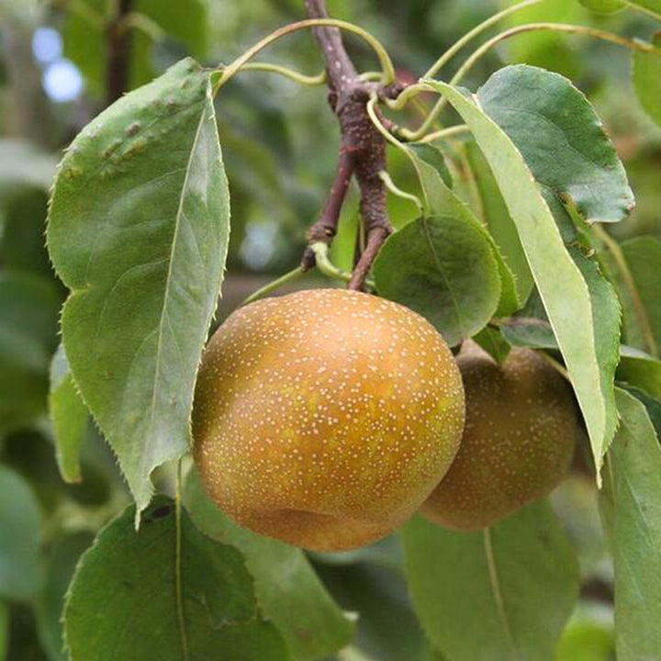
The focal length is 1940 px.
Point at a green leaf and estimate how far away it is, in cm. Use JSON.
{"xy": [143, 262], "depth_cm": 51.3}
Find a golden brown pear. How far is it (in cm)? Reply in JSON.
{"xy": [325, 416], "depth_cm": 48.6}
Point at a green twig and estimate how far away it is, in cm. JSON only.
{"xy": [303, 26], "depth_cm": 55.2}
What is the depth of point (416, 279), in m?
0.547
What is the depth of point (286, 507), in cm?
49.6
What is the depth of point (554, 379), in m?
0.567
